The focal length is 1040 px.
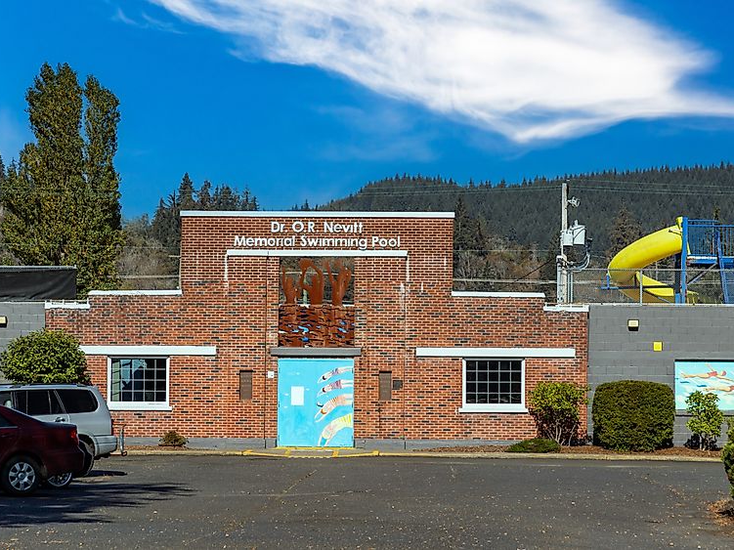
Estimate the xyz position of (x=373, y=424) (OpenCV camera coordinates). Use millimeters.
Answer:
(177, 3864, 26891)

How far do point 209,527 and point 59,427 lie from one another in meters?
5.25

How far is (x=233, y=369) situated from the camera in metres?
27.0

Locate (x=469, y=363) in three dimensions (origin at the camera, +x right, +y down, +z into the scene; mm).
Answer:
(2682, 2325, 27166)

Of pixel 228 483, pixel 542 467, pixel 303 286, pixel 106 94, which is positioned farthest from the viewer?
pixel 106 94

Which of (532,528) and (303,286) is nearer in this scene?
(532,528)

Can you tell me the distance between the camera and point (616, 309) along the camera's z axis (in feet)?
89.7

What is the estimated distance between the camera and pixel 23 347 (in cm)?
2613

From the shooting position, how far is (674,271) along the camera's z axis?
28.2 m

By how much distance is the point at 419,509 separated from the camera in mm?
15193

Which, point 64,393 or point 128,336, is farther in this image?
point 128,336

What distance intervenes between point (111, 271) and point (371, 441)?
873 inches

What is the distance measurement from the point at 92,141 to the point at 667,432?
2955 cm

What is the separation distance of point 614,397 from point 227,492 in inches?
482

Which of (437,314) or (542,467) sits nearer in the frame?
(542,467)

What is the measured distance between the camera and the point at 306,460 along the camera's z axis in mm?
24446

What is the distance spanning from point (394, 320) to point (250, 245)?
4.21 m

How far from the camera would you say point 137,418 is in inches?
1061

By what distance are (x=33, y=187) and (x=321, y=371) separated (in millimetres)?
22329

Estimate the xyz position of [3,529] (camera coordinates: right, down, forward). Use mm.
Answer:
(-4369, 3066, 12575)

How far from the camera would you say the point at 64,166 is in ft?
146

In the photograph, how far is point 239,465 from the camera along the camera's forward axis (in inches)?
908

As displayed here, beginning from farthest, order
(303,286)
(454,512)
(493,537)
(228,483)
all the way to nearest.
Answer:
(303,286)
(228,483)
(454,512)
(493,537)
